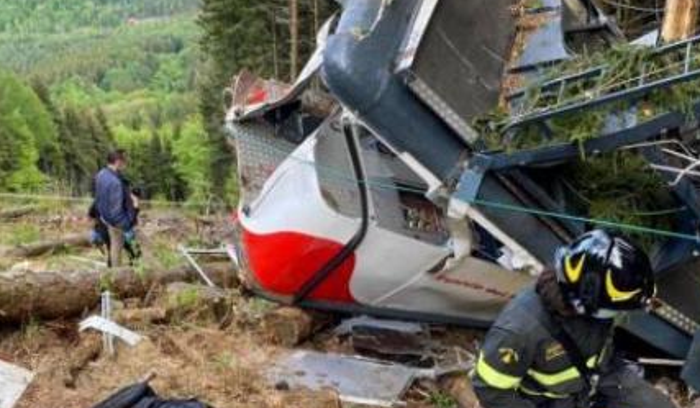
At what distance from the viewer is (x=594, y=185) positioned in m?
3.76

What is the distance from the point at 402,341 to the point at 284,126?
7.27 feet

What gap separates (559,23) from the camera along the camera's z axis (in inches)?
176

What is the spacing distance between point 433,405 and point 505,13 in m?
2.43

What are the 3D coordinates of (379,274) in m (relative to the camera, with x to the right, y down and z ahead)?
(0.19, 0.47, 4.72)

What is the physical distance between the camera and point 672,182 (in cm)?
336

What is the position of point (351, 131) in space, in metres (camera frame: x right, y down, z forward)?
(0.01, -0.48, 4.78)

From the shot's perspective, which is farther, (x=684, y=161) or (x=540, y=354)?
(x=684, y=161)

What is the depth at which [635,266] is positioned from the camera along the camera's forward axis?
7.71 ft

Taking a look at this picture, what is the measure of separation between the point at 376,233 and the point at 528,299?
6.71 feet

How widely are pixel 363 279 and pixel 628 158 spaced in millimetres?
1892

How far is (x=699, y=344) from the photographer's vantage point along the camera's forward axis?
12.8 ft

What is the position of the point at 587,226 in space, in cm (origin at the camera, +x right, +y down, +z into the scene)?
(125, 12, 379)

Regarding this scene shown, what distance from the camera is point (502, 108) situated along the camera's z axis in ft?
12.8

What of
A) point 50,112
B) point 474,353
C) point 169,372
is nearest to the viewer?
point 169,372

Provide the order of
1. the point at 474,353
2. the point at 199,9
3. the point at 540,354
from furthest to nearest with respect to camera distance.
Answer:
the point at 199,9 → the point at 474,353 → the point at 540,354

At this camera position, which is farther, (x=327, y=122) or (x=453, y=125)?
(x=327, y=122)

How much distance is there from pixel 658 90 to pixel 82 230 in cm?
1105

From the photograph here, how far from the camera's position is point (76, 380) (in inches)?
162

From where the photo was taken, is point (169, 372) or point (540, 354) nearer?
point (540, 354)

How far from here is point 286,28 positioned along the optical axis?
23.1 meters

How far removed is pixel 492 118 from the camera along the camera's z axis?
12.4 ft

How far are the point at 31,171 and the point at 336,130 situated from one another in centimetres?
5576
